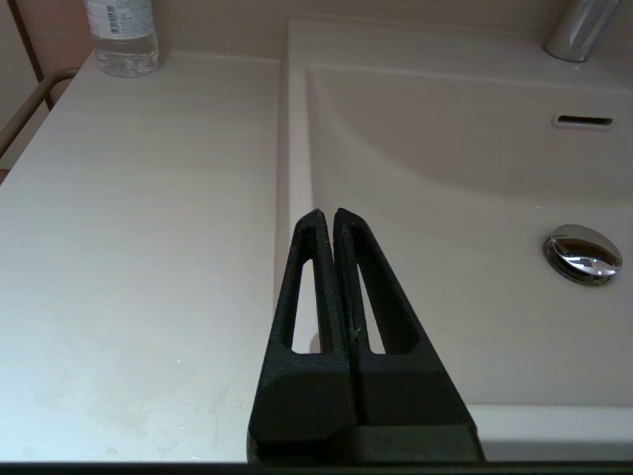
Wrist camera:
Relative to the camera, pixel x=366, y=166 sits at a depth of 45.4 centimeters.
The photo places pixel x=26, y=66 at a depth of 51.5 centimeters.
Relative to the camera, pixel x=401, y=106 sits at a depth of 43.4 centimeters.
Between pixel x=519, y=390 and pixel x=553, y=97, the one lying at greater depth is pixel x=553, y=97.
Between pixel x=466, y=53 and pixel x=581, y=353, the lens is nearest to pixel x=581, y=353.
In the real scene, pixel x=466, y=53 and pixel x=519, y=390 are separated by 33.7 centimeters, point to point.
The distance of pixel x=401, y=106 from pixel x=366, y=166 is about 6.8 centimeters.
The 3D distance between pixel x=26, y=66 and pixel x=581, y=353 comes to 68.1 centimeters.
